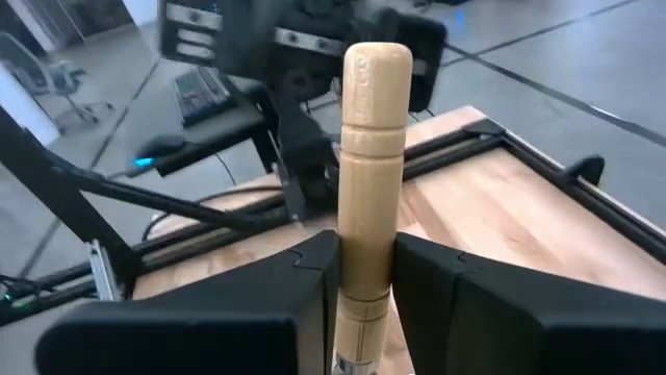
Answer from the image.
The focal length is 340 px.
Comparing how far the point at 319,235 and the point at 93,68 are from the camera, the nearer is the point at 319,235.
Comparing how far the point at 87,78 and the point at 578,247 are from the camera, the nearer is the point at 578,247.
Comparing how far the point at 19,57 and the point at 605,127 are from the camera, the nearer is the point at 605,127.
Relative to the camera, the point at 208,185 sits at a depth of 2.2 m.
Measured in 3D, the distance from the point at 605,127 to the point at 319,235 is 2.5 m.
